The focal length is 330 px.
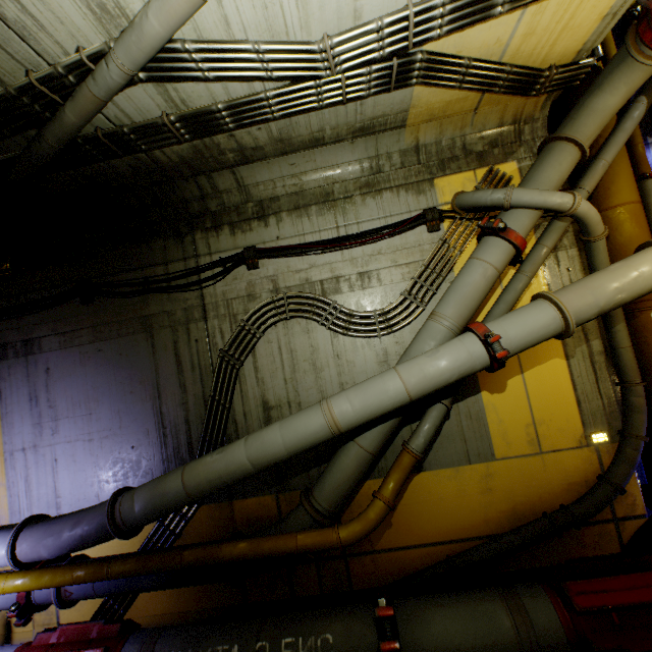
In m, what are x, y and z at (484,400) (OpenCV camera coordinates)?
(2.41, 1.14, 4.96)

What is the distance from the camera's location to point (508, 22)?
3576 mm

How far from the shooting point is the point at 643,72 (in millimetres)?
3902

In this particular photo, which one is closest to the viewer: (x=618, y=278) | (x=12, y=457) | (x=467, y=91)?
(x=618, y=278)

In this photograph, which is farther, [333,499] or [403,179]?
[403,179]

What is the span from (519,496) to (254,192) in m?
6.33

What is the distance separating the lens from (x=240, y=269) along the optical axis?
550 centimetres

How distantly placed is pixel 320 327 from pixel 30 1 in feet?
14.4

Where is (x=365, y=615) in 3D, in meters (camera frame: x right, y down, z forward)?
(0.48, 3.51, 3.95)

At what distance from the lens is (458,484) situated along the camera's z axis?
490cm

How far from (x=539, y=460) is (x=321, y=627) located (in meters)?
3.71

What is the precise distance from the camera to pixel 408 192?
5.33 m

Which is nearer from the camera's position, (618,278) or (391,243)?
(618,278)

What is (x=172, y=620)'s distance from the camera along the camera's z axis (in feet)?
16.8

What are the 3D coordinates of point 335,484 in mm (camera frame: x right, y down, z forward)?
(129, 2118, 4359)

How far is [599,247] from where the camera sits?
4613 millimetres

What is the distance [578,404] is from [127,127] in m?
7.15

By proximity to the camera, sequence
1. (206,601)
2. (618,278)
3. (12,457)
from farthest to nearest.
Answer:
(12,457) → (206,601) → (618,278)

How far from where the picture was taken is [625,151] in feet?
16.0

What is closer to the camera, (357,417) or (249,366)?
(357,417)

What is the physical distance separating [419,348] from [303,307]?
1934 mm

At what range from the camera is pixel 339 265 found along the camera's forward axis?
5340 millimetres

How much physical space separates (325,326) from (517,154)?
13.5 ft
